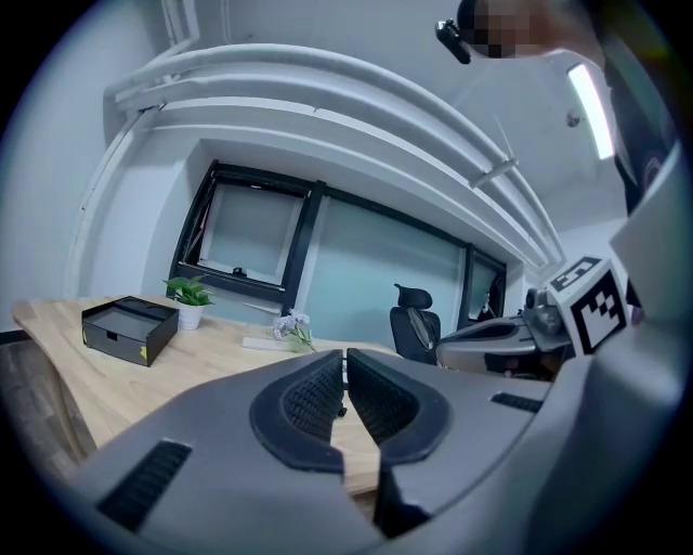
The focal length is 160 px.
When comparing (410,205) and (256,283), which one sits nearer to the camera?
(256,283)

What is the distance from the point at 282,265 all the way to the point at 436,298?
4.886ft

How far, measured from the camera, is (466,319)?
149.5 cm

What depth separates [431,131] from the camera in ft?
2.421

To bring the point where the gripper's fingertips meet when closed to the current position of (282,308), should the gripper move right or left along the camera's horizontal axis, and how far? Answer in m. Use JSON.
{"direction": "left", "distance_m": 0.434}

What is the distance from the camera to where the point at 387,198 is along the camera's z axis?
123.0 cm

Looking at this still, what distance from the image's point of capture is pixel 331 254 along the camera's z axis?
1262 mm

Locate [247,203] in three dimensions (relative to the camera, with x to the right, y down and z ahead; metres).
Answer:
(-0.796, -0.572, 1.156)

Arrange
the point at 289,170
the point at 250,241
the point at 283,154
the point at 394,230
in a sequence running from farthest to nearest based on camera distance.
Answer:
the point at 394,230
the point at 250,241
the point at 289,170
the point at 283,154

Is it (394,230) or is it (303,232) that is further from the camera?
(394,230)

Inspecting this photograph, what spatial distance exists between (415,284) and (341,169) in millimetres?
1148

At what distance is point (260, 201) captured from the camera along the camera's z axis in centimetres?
118.3

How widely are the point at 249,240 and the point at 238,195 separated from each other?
40.0 centimetres

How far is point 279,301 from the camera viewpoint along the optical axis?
1059 millimetres

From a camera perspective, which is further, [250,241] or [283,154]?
[250,241]

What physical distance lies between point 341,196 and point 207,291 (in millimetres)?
1253

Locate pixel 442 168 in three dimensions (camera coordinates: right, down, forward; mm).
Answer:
(738, -796, 1004)

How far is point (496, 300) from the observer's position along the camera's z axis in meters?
1.817

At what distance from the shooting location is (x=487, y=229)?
134.6 centimetres

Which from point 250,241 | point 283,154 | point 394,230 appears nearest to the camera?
point 283,154

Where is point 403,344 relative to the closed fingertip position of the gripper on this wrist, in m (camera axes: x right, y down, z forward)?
(0.314, 0.339, 0.720)

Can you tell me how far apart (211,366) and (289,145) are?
1203 mm

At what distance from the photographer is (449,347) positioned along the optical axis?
14.1cm

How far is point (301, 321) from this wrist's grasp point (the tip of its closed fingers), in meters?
0.538

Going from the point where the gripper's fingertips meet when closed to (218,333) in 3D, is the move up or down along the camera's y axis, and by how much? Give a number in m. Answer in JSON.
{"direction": "down", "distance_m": 0.184}

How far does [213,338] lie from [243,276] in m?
0.767

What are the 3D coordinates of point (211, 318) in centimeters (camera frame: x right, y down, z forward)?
(-64.7, 21.8, 64.7)
